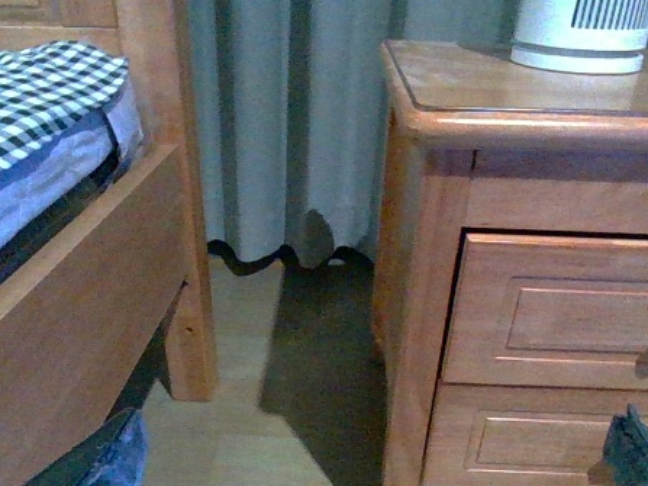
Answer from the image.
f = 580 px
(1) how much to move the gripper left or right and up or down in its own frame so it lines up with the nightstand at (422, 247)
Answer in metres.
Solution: Right by 0.069 m / down by 0.109 m
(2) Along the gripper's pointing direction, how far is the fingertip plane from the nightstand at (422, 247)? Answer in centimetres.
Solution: Approx. 33.2 cm
